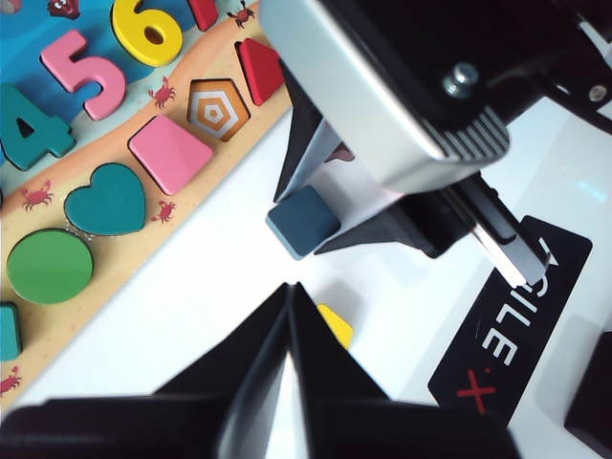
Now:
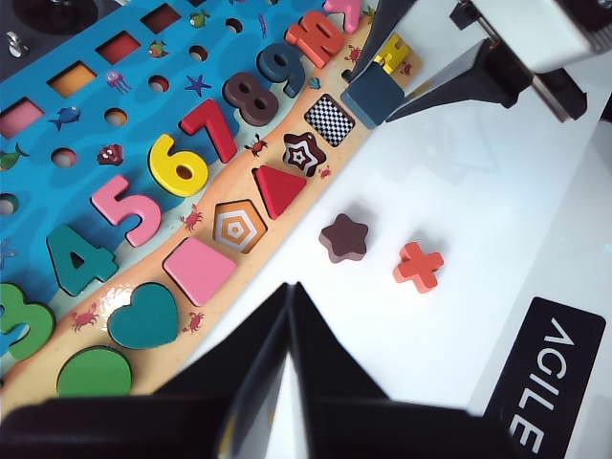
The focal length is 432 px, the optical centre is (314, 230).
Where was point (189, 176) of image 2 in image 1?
[160, 41]
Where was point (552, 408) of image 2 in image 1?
[528, 324]
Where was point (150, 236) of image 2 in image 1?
[113, 109]
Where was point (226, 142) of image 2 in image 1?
[205, 5]
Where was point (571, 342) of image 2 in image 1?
[555, 262]
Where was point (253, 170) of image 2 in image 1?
[237, 44]
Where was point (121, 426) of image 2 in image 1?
on the gripper
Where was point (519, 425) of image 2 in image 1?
[494, 338]
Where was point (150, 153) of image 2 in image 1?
[113, 8]
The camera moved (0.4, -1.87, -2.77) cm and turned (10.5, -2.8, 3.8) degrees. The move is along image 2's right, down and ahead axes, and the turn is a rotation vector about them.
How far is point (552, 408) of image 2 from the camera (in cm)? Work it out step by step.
Same point in image 1: (528, 324)
Lens distortion: small
Corrected for the turn = (528, 324) rotated by (-10.5, 2.8, -3.8) degrees = (577, 398)
Disparity in x = 577 − 552 = 25 px
Pixels from centre = 577 − 314 = 263 px
Depth = (focal length × move right − pixels from centre × move ahead) / disparity = (432 × 0.4 − 263 × (-2.77)) / 25 = (172.8 − (-728.51)) / 25 = 901.31 / 25 = 36.1 cm
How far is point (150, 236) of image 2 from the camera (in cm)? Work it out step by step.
Same point in image 1: (113, 109)
Lens distortion: small
Corrected for the turn = (113, 109) rotated by (-10.5, 2.8, -3.8) degrees = (139, 205)
Disparity in y = 205 − 236 = -31 px
Pixels from centre = 205 − 230 = -25 px
Depth = (focal length × move down − pixels from centre × move ahead) / disparity = (432 × (-1.87) − (-25) × (-2.77)) / (-31) = (-807.84 − 69.25) / (-31) = -877.09 / (-31) = 28.3 cm
